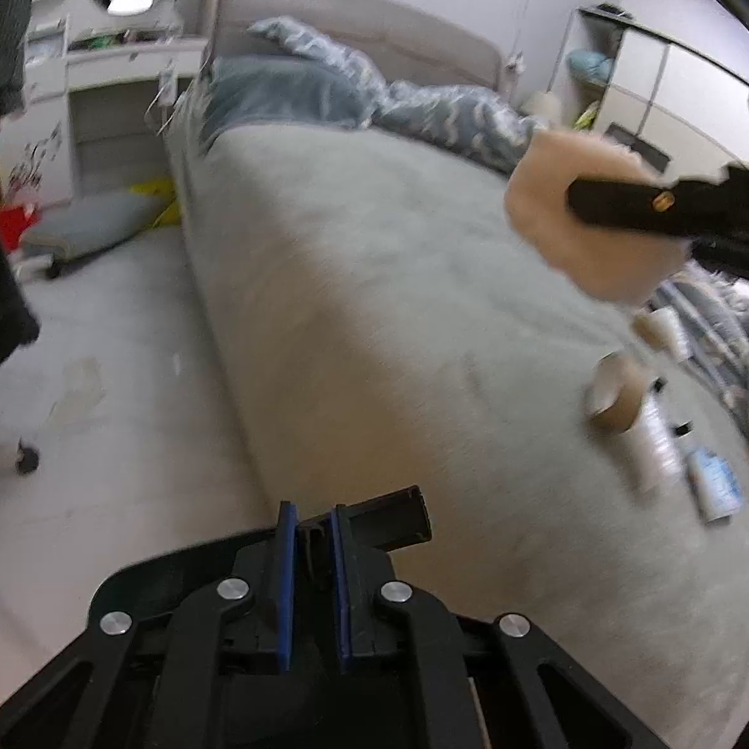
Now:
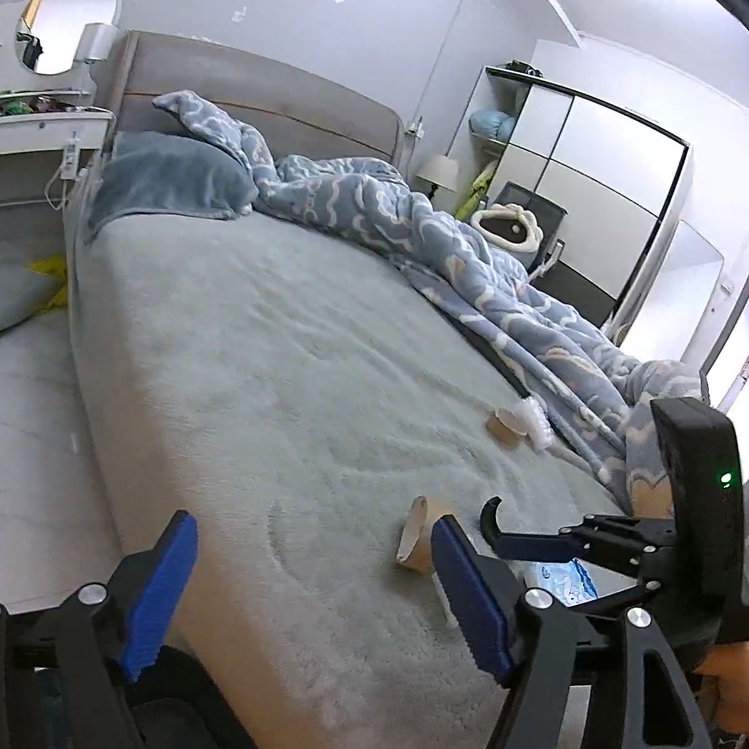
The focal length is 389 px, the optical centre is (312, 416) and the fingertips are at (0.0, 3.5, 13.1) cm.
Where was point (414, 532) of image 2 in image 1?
[608, 386]
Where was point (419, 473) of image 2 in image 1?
[590, 347]
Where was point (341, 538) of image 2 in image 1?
[534, 391]
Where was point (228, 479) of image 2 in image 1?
[413, 325]
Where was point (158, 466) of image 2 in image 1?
[324, 323]
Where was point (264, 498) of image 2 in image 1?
[455, 345]
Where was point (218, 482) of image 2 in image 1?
[403, 327]
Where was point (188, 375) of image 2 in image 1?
[351, 239]
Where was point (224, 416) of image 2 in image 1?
[398, 273]
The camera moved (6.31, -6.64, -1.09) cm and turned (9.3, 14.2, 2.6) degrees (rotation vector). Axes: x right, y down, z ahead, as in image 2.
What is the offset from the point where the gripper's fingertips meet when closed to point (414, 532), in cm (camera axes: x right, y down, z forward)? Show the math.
Same point in image 1: (608, 386)
Lens distortion: too large to triangulate
Depth by eye: about 24.2 cm
Right of the camera: about 6.7 cm
Down from the camera: about 7.6 cm
From the fingertips = (right, down, depth) - fingertips = (6.7, 7.6, 24.2) - (0.0, 3.5, 13.1) = (6.7, 4.1, 11.1) cm
Is that point where the fingertips would close? no
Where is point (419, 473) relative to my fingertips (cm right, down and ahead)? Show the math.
Same point in image 1: (590, 347)
Lens distortion: too large to triangulate
Depth by eye: about 31.9 cm
Right of the camera: about 9.1 cm
Down from the camera: about 4.8 cm
From the fingertips = (right, down, depth) - fingertips = (9.1, 4.8, 31.9) - (0.0, 3.5, 13.1) = (9.1, 1.3, 18.8) cm
Is that point where the fingertips would close? no
